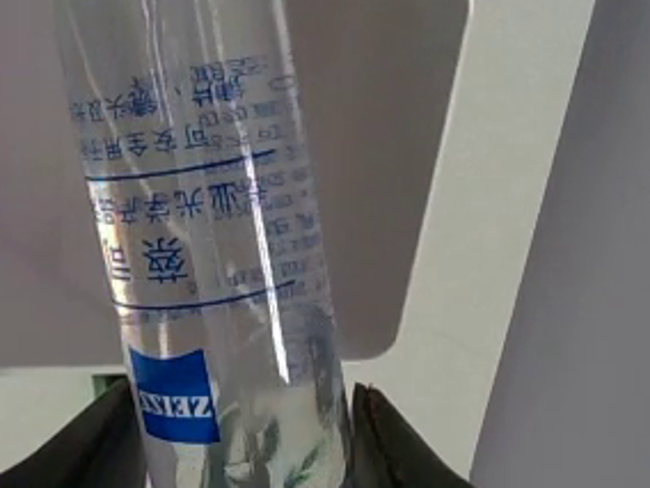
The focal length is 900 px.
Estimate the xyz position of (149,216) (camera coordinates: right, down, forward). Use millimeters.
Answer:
(-23, -4, 118)

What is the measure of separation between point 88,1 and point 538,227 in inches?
20.68

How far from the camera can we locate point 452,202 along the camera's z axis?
1.600ft

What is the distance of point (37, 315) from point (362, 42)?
0.102 m

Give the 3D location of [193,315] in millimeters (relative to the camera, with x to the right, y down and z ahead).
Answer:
(-18, 10, 120)

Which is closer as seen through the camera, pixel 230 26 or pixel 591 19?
pixel 230 26

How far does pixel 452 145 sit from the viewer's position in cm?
46.9

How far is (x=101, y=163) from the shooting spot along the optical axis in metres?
0.120

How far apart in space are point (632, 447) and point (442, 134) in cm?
43.6

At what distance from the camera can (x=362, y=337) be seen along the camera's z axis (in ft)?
0.749

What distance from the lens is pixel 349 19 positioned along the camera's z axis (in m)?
0.219

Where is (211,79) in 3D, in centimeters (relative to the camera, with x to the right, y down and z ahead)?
(-1.5, -2.1, 11.7)

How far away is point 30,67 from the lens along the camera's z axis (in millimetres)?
237

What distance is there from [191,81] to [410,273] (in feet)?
0.380

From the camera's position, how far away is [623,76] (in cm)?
56.6

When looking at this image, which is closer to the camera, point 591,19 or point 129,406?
point 129,406

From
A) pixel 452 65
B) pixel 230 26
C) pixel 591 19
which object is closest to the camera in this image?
pixel 230 26

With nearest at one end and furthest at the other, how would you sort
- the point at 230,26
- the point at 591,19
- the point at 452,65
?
the point at 230,26, the point at 452,65, the point at 591,19

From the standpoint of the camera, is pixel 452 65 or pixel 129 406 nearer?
pixel 129 406

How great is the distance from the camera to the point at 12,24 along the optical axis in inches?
9.48

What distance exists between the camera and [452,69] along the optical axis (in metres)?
0.206

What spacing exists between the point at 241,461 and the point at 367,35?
12.4 cm

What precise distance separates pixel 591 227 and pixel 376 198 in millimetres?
397
